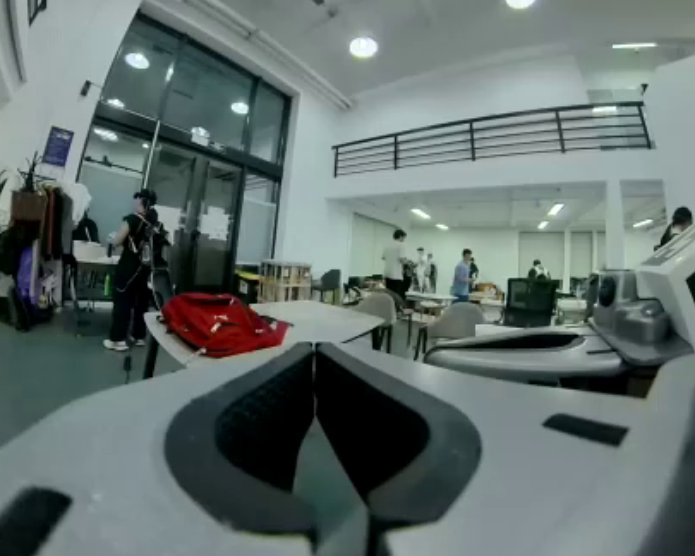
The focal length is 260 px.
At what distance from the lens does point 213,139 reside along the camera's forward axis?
3.353 meters

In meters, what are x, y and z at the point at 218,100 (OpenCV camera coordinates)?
(-2.089, -2.868, 3.268)

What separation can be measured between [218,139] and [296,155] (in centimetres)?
152.8

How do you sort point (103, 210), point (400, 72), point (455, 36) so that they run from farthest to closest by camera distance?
1. point (400, 72)
2. point (455, 36)
3. point (103, 210)

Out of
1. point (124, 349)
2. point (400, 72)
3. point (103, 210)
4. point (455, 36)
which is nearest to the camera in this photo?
point (124, 349)

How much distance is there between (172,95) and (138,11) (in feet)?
4.852

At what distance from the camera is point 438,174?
4.297m

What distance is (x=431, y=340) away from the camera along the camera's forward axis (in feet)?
6.367

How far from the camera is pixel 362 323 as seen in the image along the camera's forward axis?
4.450ft

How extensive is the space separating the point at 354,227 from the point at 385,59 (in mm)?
3718

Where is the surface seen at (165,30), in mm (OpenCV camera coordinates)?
(-2683, -3621, 2163)

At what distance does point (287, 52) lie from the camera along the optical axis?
3.357m

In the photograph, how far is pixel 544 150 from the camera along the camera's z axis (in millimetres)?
3292

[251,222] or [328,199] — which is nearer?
[251,222]

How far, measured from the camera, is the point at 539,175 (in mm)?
3400

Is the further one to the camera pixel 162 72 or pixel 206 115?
pixel 206 115

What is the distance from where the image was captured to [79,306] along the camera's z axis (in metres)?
2.077

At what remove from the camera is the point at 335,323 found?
1.309 m

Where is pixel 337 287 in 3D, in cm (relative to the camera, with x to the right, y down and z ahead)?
(-18.8, 18.1, 490.4)

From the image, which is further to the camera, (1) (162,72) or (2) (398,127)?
(2) (398,127)

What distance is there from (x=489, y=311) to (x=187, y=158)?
5.486m

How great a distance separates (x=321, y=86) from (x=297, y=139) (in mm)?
1377

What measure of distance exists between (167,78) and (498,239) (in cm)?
664.8
